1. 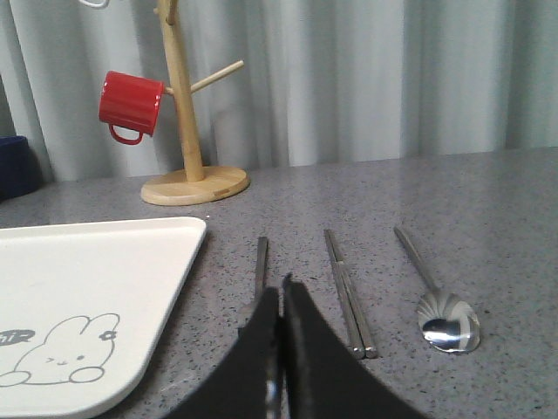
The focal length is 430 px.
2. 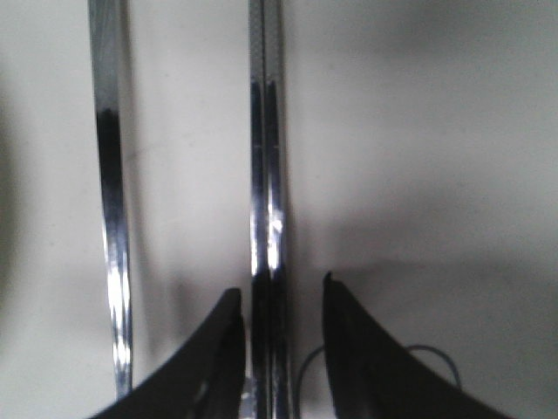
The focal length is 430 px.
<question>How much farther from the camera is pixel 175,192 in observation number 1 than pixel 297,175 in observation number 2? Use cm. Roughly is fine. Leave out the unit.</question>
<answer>43</answer>
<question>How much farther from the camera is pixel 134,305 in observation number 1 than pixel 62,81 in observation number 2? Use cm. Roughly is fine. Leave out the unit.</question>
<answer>20</answer>
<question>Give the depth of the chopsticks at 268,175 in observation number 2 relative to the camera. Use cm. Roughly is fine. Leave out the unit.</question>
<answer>12</answer>
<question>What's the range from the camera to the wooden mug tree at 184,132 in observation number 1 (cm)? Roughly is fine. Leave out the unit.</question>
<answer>58</answer>
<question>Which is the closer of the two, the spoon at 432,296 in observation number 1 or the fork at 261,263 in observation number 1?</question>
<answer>spoon</answer>
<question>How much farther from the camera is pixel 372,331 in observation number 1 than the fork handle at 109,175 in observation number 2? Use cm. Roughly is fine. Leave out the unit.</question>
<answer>15</answer>
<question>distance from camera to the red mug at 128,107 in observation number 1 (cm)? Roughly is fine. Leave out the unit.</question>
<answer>53</answer>
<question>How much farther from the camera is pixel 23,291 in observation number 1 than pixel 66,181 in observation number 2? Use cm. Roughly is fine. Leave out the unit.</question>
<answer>23</answer>
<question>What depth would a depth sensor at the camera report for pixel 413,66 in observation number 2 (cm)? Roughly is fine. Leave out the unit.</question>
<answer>12</answer>
